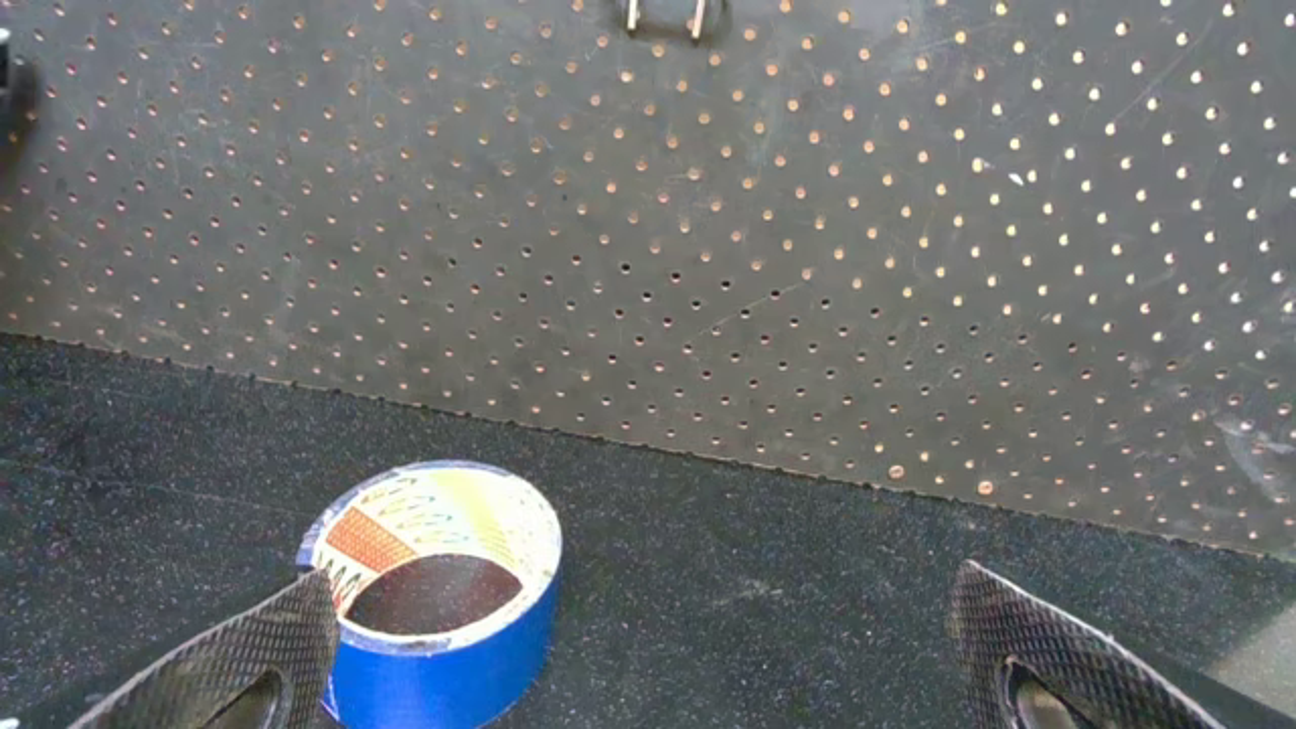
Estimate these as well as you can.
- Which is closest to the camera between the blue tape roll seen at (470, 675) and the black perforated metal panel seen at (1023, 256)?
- The blue tape roll is nearer the lens.
